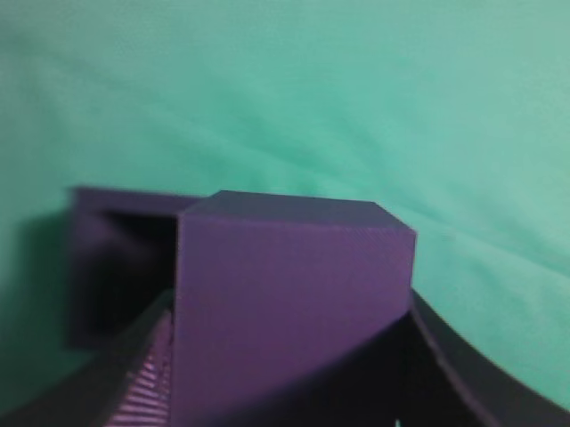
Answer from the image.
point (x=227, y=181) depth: 27.5 centimetres
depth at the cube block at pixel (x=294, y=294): 9.7 centimetres
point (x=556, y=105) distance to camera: 30.1 centimetres
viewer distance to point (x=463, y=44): 30.3 centimetres
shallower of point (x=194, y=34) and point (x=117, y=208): point (x=117, y=208)
